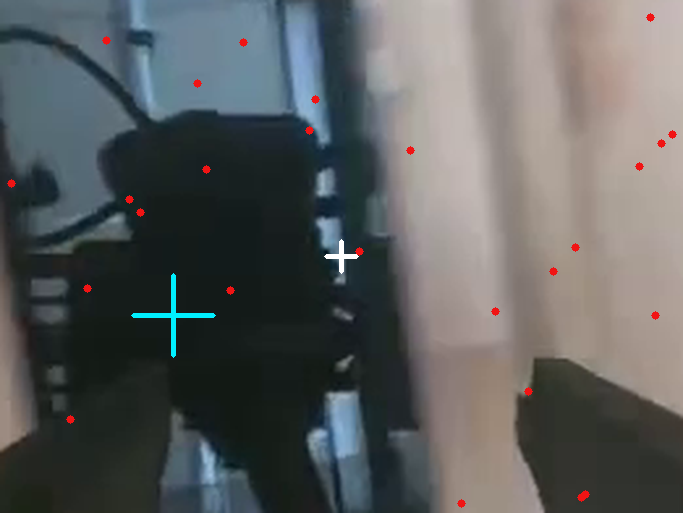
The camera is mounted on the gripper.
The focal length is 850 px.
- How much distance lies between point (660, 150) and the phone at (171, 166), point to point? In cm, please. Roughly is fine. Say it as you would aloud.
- Nine centimetres.
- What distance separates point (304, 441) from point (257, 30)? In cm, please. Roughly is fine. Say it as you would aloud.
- Seven centimetres.
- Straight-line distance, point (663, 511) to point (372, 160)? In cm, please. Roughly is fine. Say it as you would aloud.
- Nine centimetres.
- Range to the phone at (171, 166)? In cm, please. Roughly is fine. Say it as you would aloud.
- Fifteen centimetres.
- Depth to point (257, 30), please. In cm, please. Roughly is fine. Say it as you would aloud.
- Fifteen centimetres.
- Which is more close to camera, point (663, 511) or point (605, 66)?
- Point (663, 511).
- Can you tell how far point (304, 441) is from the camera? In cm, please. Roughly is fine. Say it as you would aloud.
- Sixteen centimetres.
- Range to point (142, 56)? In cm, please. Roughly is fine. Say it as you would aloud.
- Fifteen centimetres.
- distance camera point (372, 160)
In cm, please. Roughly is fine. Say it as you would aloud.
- Sixteen centimetres.
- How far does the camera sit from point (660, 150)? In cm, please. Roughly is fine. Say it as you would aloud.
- Seventeen centimetres.
